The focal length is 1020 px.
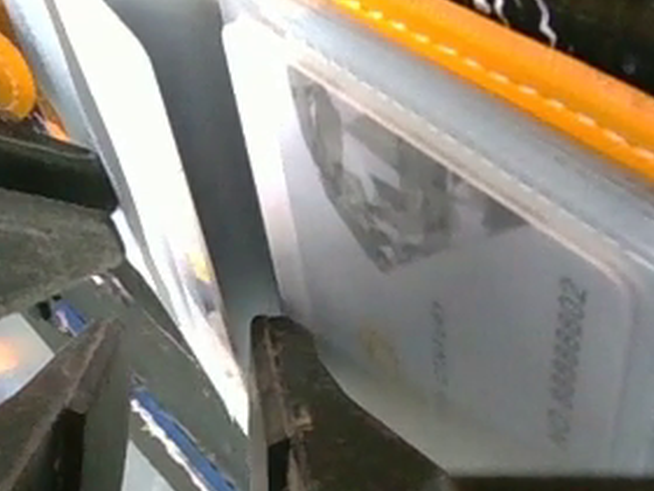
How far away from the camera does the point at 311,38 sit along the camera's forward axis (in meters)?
0.099

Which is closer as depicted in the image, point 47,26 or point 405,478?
point 405,478

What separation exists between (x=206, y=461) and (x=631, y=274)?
236mm

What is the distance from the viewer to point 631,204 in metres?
0.079

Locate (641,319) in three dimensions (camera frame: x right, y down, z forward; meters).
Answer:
(0.024, 0.006, 0.081)

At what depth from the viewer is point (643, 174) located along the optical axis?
0.079 meters

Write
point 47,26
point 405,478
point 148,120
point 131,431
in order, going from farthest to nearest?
point 131,431
point 47,26
point 148,120
point 405,478

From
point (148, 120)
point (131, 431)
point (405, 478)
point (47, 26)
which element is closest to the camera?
point (405, 478)

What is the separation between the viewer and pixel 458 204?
0.301 feet

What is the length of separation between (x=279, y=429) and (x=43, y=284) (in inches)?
3.68

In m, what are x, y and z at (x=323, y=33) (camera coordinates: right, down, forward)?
(-0.001, -0.021, 0.099)

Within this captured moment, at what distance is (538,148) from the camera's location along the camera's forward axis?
3.30 inches

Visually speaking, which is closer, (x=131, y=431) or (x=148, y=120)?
(x=148, y=120)

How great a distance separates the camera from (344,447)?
93 mm

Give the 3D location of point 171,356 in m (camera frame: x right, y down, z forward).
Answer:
(-0.041, 0.029, 0.265)

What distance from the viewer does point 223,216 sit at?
13.8 cm

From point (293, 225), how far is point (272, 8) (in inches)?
1.22

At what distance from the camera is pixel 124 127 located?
144 mm

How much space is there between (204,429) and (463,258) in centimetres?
19.9

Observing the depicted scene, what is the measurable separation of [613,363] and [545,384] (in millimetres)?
12

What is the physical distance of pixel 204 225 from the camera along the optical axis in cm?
13.9

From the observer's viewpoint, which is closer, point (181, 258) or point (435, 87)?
point (435, 87)

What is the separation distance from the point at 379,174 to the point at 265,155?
0.96 inches
